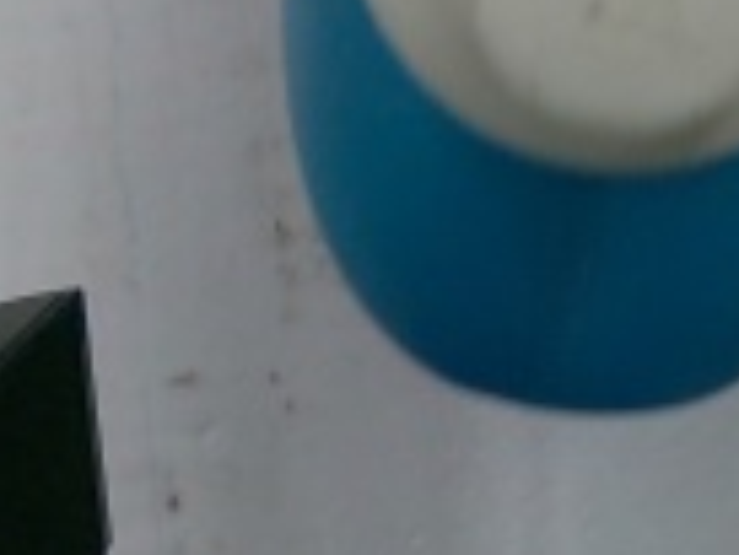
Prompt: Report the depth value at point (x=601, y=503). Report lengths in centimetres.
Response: 28.8 centimetres.

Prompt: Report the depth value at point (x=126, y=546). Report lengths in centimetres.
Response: 30.4 centimetres.

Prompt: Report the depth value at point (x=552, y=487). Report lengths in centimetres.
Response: 29.0 centimetres.

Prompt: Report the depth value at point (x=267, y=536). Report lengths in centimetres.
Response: 29.9 centimetres.

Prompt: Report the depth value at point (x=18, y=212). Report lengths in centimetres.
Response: 31.0 centimetres.

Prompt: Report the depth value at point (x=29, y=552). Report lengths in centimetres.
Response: 9.3 centimetres.

